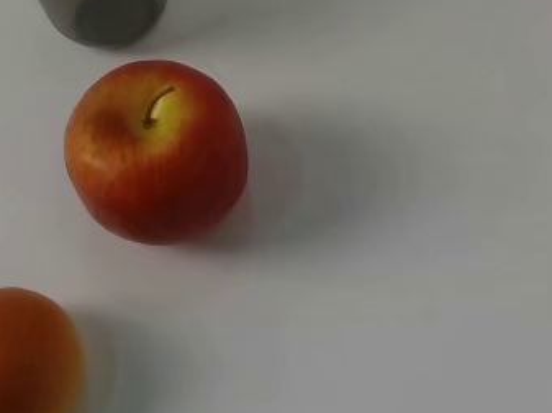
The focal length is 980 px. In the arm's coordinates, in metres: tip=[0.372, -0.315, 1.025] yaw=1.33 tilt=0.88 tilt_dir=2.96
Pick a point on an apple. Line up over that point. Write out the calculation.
Apple: at (154, 153)
Spot straight below the gripper: below the image
Gap right in the image ≈ -0.094 m
Gap up in the image ≈ 0.142 m
Image right, in the arm's axes = (cos(yaw), sin(yaw)) = (cos(1.33), sin(1.33)) = (0.238, 0.971)
Image up, in the arm's axes = (-sin(yaw), cos(yaw)) = (-0.971, 0.238)
Move = gap right × image right + gap up × image up = -0.094 × (0.238, 0.971) + 0.142 × (-0.971, 0.238) = (-0.160, -0.057) m
Target = tip + move = (0.372, -0.315) + (-0.160, -0.057) = (0.212, -0.372) m
Length of the move = √((-0.160)² + (-0.057)²) = 0.170 m
Lined up before the move (within 0.02 m)? 0.170 ≥ 0.02, so no
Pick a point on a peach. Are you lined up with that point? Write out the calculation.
Peach: at (18, 363)
Spot straight below the gripper: below the image
Gap right in the image ≈ -0.145 m
Gap up in the image ≈ 0.061 m
Image right, in the arm's axes = (cos(yaw), sin(yaw)) = (cos(1.33), sin(1.33)) = (0.238, 0.971)
Image up, in the arm's axes = (-sin(yaw), cos(yaw)) = (-0.971, 0.238)
Move = gap right × image right + gap up × image up = -0.145 × (0.238, 0.971) + 0.061 × (-0.971, 0.238) = (-0.094, -0.126) m
Target = tip + move = (0.372, -0.315) + (-0.094, -0.126) = (0.278, -0.441) m
Length of the move = √((-0.094)² + (-0.126)²) = 0.157 m
Lined up (within 0.02 m)? 0.157 ≥ 0.02, so no
